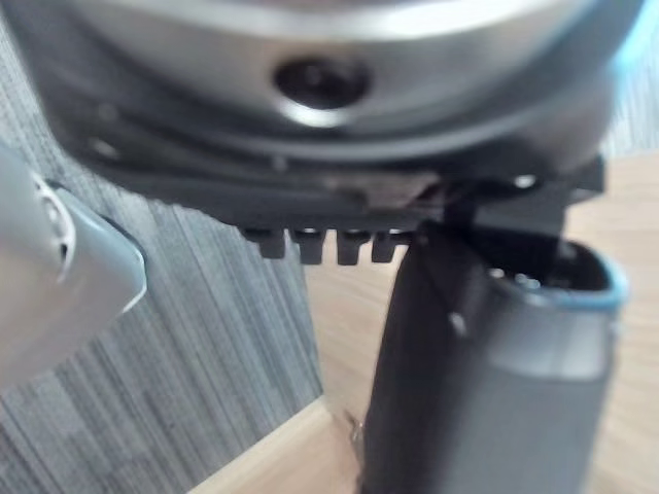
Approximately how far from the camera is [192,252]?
55.3 cm

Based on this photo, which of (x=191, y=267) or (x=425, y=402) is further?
(x=191, y=267)

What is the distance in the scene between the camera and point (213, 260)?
575mm

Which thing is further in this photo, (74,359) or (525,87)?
(74,359)

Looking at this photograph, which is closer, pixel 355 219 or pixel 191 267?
pixel 355 219

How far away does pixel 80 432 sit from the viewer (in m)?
0.505

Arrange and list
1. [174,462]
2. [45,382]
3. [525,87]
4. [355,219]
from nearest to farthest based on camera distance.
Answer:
1. [525,87]
2. [355,219]
3. [45,382]
4. [174,462]

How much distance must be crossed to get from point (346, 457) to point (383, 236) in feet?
2.475

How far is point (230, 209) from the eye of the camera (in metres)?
0.065

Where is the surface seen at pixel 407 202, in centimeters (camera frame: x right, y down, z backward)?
(1.3, -1.2, -6.0)

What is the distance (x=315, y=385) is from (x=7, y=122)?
70.2 cm

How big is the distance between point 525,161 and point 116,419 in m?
0.696

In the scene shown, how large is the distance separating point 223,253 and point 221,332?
0.155 meters

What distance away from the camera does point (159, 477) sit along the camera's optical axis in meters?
0.579

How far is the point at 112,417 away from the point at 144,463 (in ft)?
0.370

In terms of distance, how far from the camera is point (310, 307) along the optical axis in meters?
0.695

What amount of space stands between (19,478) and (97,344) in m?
0.240

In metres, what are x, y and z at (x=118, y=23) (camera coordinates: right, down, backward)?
(-0.028, -0.031, -0.038)

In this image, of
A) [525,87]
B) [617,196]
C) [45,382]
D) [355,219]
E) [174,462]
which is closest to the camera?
[525,87]

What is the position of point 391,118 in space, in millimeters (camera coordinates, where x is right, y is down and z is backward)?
(7, -22, -45)

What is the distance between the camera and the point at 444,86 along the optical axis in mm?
43

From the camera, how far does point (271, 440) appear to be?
25.52 inches

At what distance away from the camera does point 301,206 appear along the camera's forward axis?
0.062 metres
